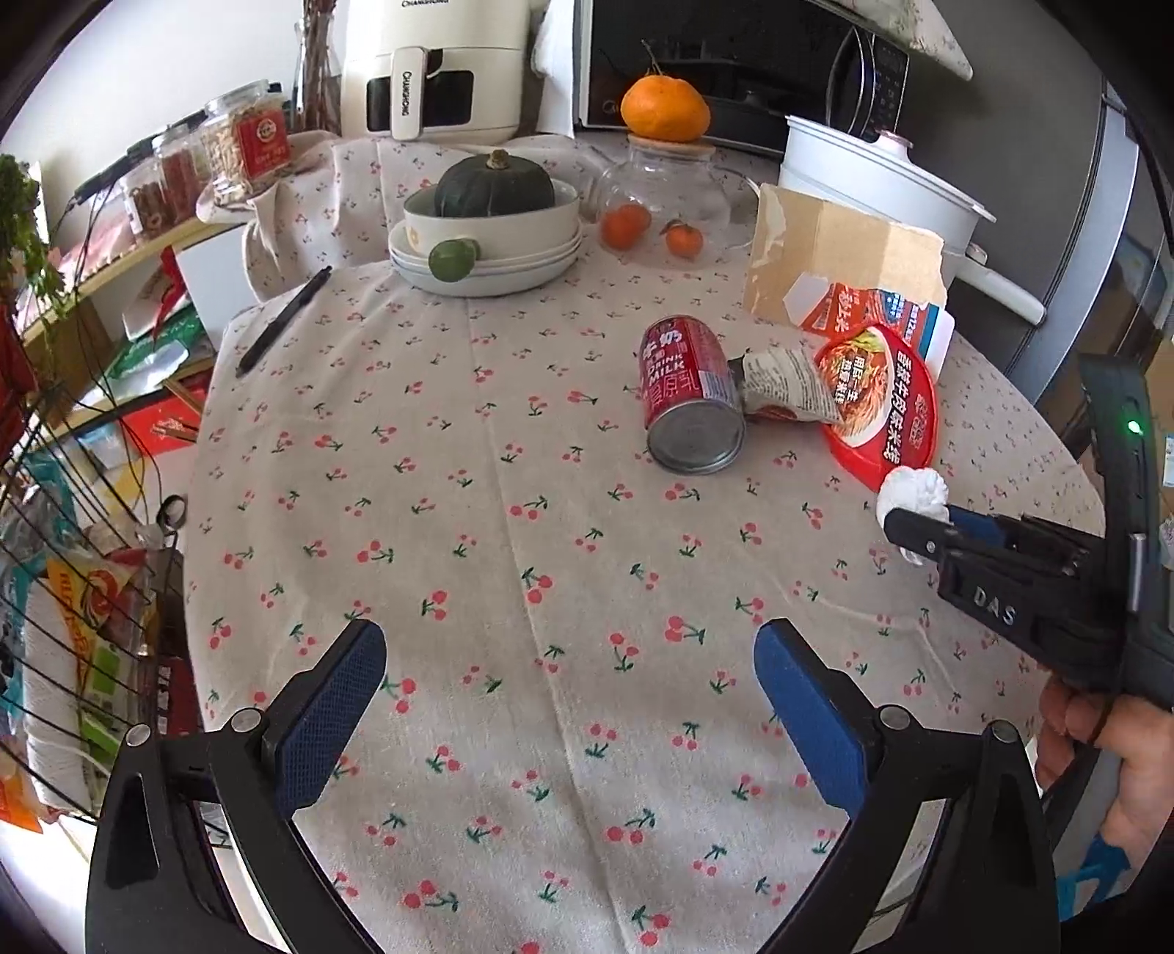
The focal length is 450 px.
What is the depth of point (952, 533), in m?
0.142
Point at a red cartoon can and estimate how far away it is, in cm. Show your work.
Position in the image: (695, 422)
Opposite edges: (643, 400), (736, 389)
Apparent size = √((736 − 643)² + (400 − 389)²) = 94 px
Physical size ≈ 4.7 cm
Depth = focal length × physical size / apparent size = 450 × 4.7 / 94 = 22.5 cm
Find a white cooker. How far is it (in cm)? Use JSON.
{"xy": [825, 164], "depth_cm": 27.6}
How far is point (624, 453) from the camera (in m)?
0.243
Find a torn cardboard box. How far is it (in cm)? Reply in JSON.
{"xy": [829, 269], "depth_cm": 30.5}
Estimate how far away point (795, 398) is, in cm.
23.8
